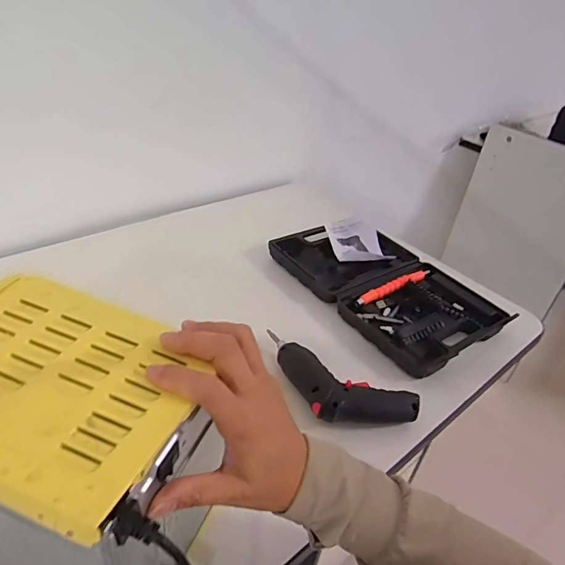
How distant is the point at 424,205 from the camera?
190.8cm

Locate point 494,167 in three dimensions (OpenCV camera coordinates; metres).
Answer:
(0.763, -0.414, 1.653)

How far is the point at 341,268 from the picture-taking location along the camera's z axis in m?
0.780

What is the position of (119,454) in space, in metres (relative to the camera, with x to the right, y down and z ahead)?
(-0.090, 0.095, 0.254)

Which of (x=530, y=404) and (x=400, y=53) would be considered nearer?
(x=400, y=53)

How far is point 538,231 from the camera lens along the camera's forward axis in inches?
64.45

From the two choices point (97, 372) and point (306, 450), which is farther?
point (306, 450)

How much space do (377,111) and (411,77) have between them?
0.194 meters

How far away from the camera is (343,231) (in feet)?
2.752

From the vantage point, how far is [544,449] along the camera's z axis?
1.992m

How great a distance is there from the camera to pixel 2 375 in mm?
294

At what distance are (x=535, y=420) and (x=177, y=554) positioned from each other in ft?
6.980

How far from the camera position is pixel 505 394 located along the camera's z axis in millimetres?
2016

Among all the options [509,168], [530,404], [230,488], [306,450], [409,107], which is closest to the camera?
[230,488]

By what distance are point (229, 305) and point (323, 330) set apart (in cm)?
15.2

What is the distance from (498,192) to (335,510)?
1.637 meters

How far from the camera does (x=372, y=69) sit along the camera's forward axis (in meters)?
1.777

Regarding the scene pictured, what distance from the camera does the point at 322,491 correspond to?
1.056 feet

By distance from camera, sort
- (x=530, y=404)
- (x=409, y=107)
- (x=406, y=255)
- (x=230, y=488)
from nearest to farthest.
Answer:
(x=230, y=488), (x=406, y=255), (x=409, y=107), (x=530, y=404)

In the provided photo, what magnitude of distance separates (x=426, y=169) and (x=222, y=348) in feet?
5.620

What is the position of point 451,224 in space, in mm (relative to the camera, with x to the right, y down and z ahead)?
(702, -243, 1911)

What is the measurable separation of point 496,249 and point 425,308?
1295 millimetres

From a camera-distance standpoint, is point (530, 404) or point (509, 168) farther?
point (530, 404)
